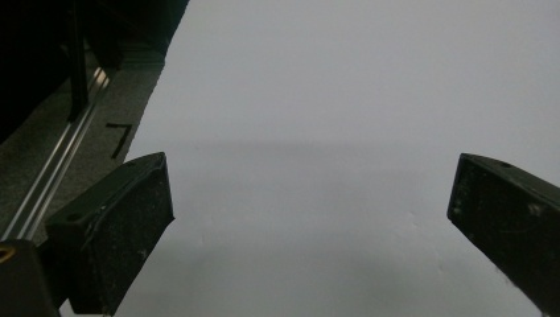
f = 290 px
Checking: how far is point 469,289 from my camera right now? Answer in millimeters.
116 mm.

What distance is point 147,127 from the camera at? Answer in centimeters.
16.5 cm.

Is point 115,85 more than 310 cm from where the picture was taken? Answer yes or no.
No.

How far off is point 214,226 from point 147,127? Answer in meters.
0.075 m.

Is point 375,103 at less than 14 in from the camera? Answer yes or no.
Yes.

